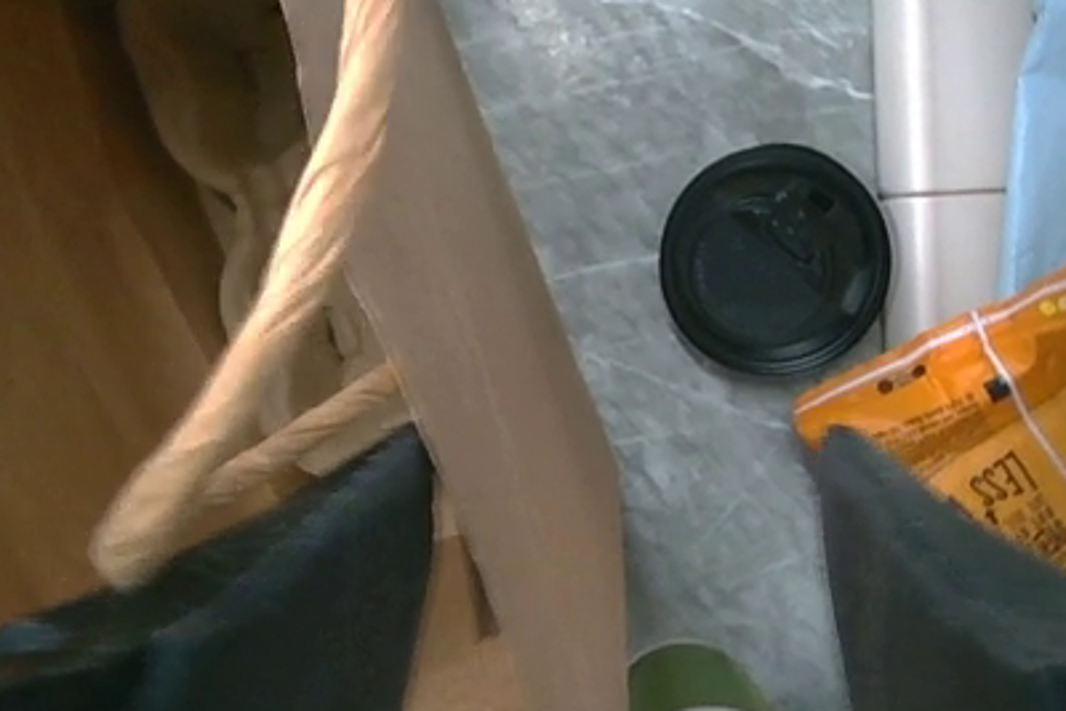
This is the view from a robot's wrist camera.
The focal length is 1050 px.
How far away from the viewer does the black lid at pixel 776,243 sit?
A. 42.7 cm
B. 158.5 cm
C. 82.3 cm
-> A.
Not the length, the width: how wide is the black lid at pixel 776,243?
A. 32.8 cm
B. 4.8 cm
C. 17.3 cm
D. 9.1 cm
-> D.
